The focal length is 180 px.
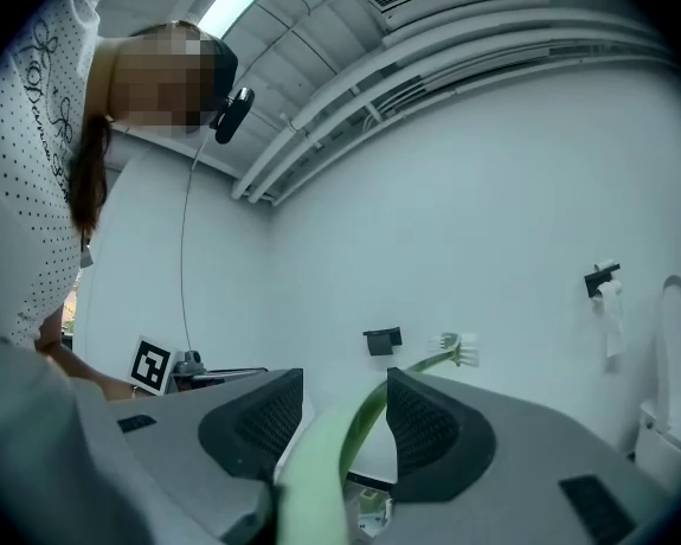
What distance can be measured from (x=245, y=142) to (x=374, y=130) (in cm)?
122.8

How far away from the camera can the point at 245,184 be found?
148.9 cm

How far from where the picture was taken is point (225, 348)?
3.850 feet

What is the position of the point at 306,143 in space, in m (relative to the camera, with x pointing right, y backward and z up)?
(-0.268, -1.243, 1.018)

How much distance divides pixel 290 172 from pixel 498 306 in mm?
2201

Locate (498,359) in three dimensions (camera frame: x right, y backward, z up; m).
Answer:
(0.698, -0.584, -0.374)

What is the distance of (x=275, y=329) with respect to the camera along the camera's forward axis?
59.51 inches

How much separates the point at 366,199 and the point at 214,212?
1.365 meters

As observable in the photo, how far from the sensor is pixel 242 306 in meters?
1.399

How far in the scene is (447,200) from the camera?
2.828ft

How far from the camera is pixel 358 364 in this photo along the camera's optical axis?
0.999 metres

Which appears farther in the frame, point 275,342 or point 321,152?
point 321,152

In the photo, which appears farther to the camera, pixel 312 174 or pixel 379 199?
pixel 312 174

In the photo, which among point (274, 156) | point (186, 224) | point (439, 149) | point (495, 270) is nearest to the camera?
point (495, 270)

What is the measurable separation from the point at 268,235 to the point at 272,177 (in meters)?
0.610

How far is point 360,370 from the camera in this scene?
97.9cm

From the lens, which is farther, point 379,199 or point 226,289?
point 226,289

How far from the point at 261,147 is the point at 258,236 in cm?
91.4

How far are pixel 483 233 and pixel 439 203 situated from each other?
0.946 ft

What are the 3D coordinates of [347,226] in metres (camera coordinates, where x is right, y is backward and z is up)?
(0.050, -1.244, 0.322)

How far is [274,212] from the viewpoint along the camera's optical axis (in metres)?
1.913

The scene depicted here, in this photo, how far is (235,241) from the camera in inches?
60.13

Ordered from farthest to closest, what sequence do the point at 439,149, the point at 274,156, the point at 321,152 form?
the point at 321,152 > the point at 274,156 > the point at 439,149
